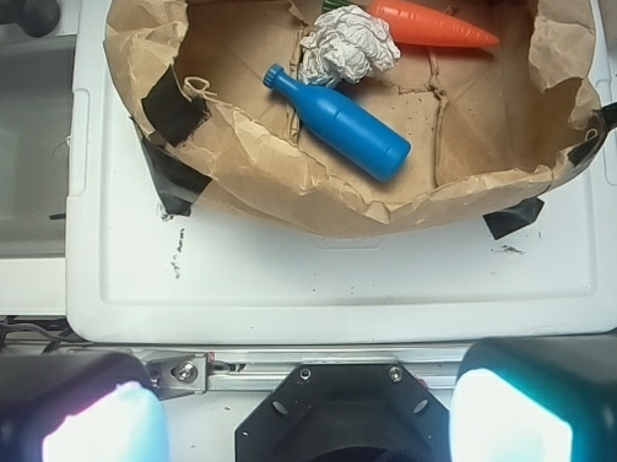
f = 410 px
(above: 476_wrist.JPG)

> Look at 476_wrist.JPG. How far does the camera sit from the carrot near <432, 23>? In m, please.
0.28 meters.
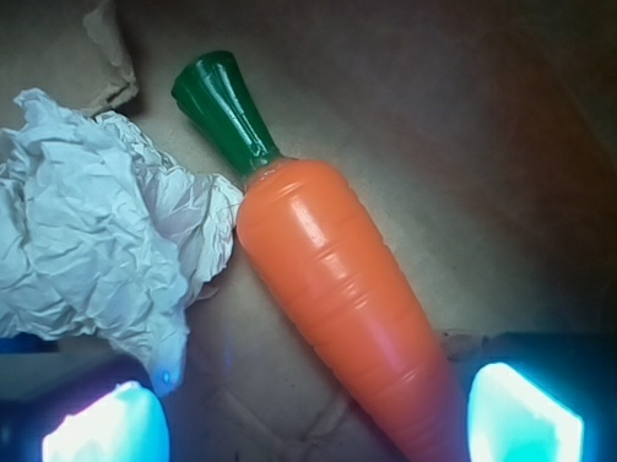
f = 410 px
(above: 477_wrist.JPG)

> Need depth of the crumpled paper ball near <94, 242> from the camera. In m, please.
0.06 meters.
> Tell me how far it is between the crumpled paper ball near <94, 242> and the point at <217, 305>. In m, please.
0.05 meters.
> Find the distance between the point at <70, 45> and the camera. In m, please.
0.11 meters.
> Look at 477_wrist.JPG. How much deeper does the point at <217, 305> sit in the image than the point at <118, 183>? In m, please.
0.04 meters.
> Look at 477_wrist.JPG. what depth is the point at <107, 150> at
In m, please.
0.06 meters.
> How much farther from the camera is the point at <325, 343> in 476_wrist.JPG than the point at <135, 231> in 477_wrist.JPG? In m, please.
0.22 meters.
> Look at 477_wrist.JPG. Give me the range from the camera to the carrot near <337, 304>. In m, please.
0.08 meters.
